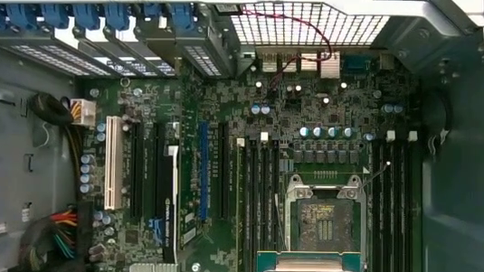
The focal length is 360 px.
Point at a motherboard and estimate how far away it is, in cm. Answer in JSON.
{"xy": [207, 173], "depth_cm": 33.6}
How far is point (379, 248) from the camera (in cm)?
33.4
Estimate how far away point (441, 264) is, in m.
0.297
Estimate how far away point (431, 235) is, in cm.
31.6
